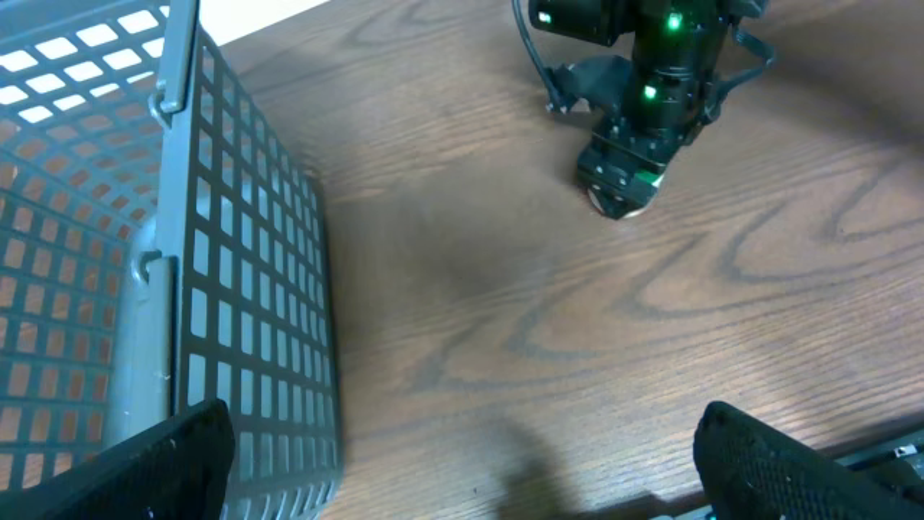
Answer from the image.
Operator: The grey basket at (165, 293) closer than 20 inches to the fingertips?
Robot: Yes.
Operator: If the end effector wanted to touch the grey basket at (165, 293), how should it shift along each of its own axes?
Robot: Left by 5.2 inches; down by 1.2 inches; forward by 4.2 inches.
